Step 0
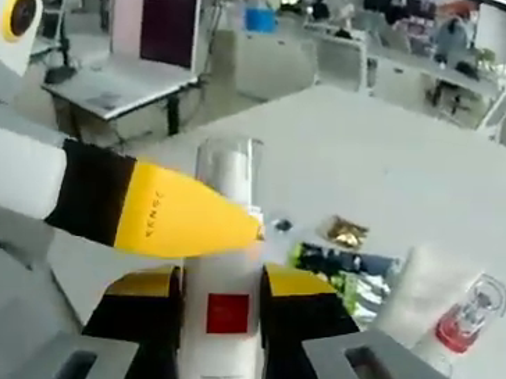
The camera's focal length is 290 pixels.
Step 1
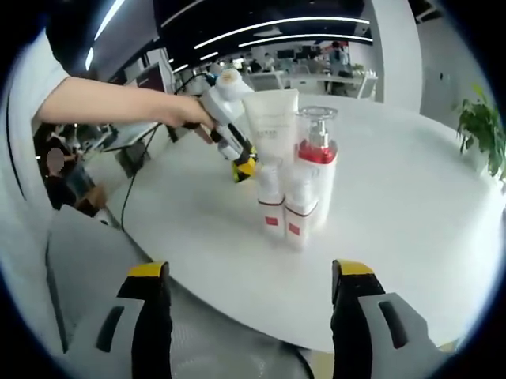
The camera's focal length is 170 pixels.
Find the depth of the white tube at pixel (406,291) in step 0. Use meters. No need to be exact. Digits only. 0.2
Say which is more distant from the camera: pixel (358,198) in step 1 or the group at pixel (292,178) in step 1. pixel (358,198) in step 1
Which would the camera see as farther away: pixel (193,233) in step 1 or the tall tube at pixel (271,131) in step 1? pixel (193,233) in step 1
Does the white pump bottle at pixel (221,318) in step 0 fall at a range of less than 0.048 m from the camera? Nope
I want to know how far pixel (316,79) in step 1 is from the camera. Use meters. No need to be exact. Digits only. 1.8
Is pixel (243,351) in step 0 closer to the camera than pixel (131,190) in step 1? Yep
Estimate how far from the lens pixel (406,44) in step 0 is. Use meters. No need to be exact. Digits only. 3.5
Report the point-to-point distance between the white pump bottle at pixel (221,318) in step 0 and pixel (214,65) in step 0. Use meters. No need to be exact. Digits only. 3.6
